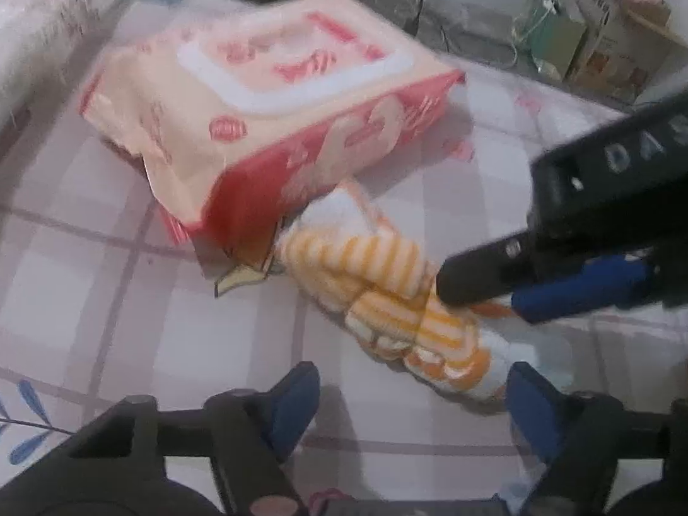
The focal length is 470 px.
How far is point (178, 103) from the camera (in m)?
0.17
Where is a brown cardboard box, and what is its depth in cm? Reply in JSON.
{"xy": [629, 43], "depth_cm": 130.9}
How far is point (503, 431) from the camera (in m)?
0.19
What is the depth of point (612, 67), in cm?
140.4
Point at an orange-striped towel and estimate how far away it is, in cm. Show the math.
Position in the image: (341, 250)
Endpoints: (305, 211), (492, 398)
Size in the image = √((492 − 305)² + (398 − 211)²) = 264 px
Actual size ≈ 10.0 cm
Distance from the camera = focal length × actual size ÷ size in the image = 470 × 10.0 ÷ 264 = 17.8 cm
